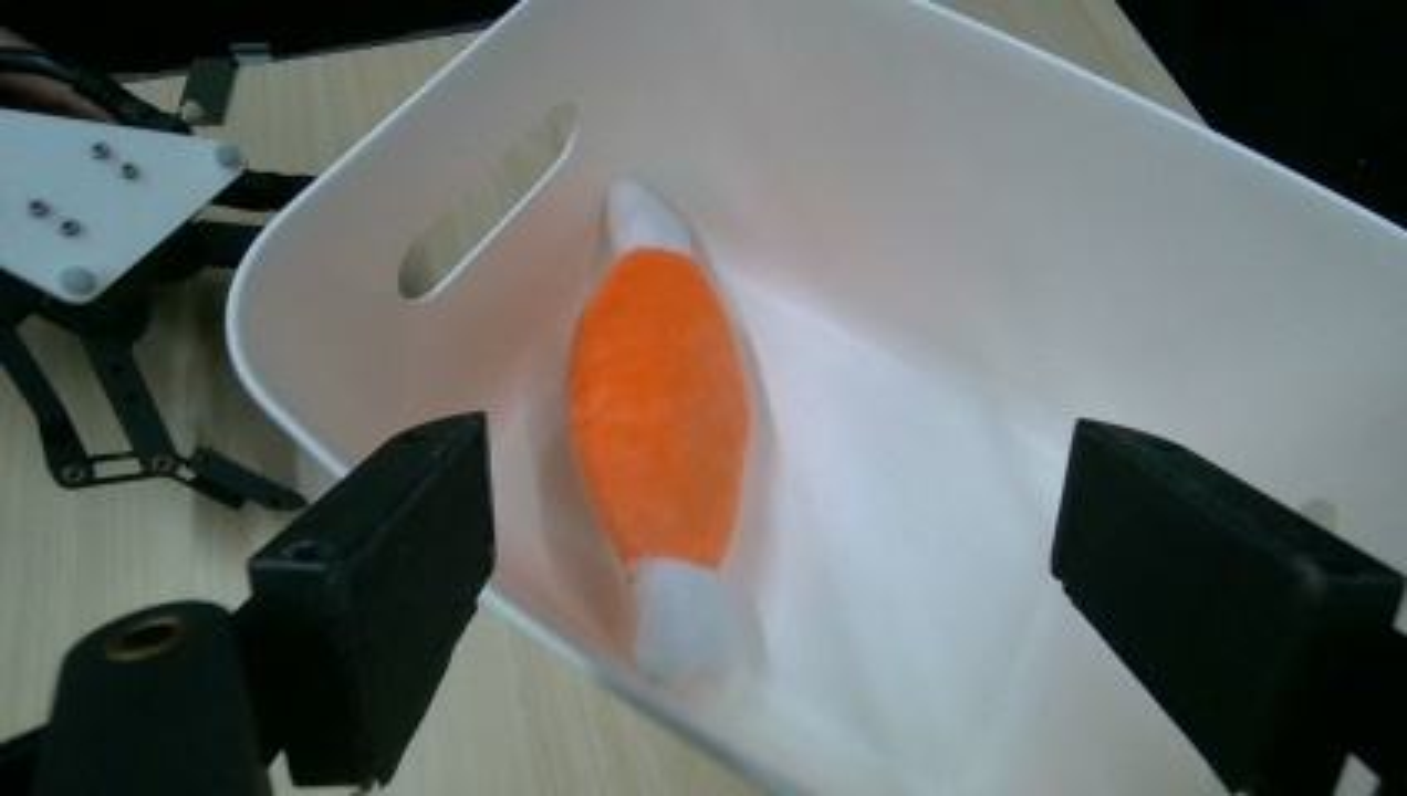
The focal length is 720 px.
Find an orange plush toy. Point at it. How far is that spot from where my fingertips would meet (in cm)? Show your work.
Where the fingertips would meet: at (759, 439), depth ≈ 11.2 cm
Orange plush toy: at (658, 386), depth ≈ 25.0 cm
Forward = object depth - fingertip depth = 25.0 - 11.2 = 13.8 cm
Right of the fingertips ≈ -2.4 cm
Down from the fingertips ≈ -1.0 cm
Total distance = √(forward² + right² + down²) = √(13.8² + (-2.4)² + (-1.0)²) = 14.0 cm
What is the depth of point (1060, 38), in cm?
42.1
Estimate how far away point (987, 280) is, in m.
0.275
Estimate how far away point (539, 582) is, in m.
0.267
